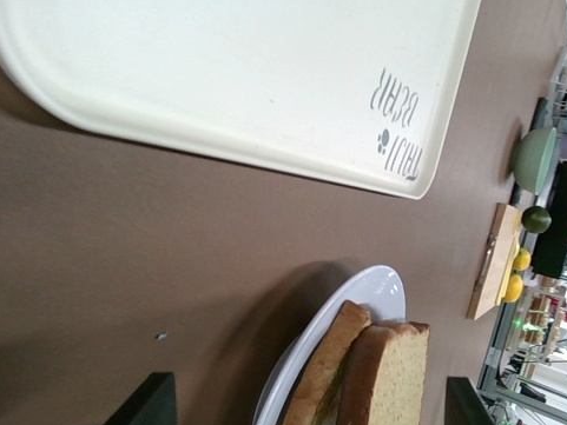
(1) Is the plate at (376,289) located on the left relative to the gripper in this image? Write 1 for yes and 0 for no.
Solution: 0
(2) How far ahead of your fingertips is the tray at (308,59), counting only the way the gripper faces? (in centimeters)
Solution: It's 8.7 cm.
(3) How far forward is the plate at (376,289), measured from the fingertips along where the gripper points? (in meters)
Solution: Close to 0.163 m.
